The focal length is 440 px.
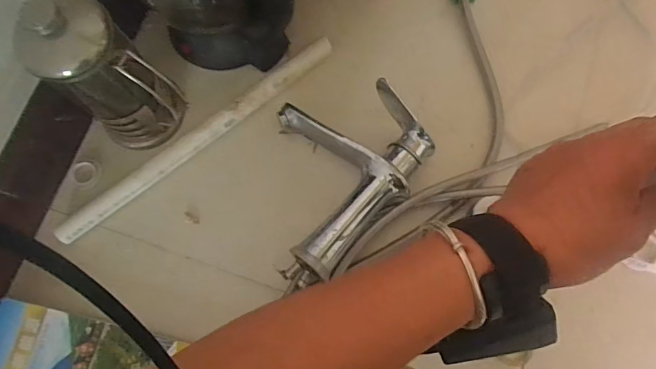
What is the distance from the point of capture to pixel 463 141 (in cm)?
56.0

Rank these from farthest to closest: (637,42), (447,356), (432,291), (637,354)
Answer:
(637,42) → (637,354) → (447,356) → (432,291)

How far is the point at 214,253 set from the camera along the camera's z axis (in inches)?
20.85

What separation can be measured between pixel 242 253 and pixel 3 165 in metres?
0.277

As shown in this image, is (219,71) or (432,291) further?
(219,71)

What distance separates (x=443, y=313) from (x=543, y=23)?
1.693 ft

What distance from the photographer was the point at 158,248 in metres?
0.525

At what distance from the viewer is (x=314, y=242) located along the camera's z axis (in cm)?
46.6

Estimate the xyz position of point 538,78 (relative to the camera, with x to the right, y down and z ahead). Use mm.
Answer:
(267, -135, 568)

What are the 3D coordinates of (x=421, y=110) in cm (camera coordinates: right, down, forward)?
(12.1, -9.5, 57.4)

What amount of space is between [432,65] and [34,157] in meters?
0.512

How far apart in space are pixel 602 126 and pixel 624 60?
0.325ft

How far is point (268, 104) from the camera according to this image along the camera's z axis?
555 millimetres

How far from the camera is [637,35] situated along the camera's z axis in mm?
572

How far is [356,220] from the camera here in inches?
19.18

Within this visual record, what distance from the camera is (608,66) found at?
0.568m

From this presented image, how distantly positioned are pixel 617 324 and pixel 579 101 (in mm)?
270

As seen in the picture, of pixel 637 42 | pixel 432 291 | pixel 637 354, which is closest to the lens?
pixel 432 291

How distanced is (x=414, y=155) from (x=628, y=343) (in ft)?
1.040

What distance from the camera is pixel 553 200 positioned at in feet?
0.765

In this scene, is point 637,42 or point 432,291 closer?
point 432,291

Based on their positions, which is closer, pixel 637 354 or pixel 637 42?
pixel 637 354

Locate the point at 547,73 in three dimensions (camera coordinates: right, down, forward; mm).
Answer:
(279, -142, 568)
